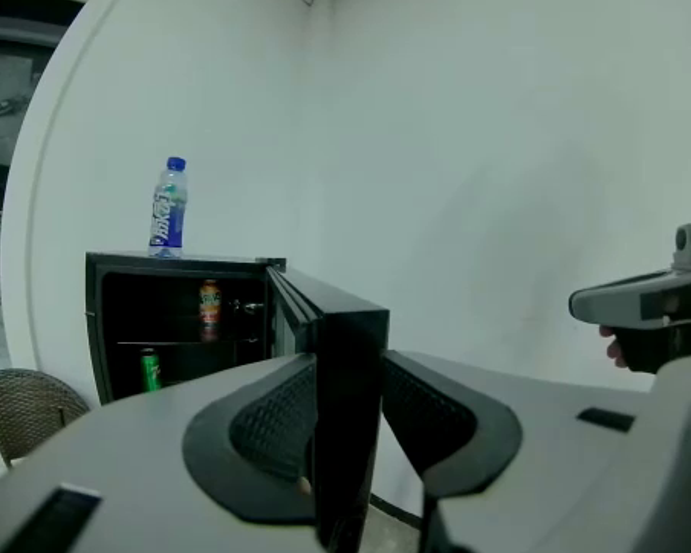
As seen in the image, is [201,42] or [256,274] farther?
[201,42]

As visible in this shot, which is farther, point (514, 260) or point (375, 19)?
point (375, 19)

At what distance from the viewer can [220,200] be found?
748mm

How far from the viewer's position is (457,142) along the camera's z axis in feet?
1.79

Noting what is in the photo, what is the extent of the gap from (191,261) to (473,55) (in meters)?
0.95

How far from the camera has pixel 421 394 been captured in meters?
0.08

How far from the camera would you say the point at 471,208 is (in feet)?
1.80

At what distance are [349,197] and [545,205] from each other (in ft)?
2.00

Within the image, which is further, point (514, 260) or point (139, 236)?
point (139, 236)

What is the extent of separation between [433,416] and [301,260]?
0.92 meters

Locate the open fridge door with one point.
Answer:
(341, 309)

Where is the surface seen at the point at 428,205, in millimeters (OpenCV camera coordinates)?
(244, -201, 625)

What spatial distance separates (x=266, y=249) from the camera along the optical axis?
910 millimetres

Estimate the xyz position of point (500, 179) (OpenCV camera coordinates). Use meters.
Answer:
(0.402, -0.235, 0.491)

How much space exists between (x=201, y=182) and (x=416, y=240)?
75.4cm

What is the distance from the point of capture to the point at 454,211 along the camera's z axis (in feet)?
1.90

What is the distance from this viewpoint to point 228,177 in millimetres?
751

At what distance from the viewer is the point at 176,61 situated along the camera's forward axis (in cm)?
49.9
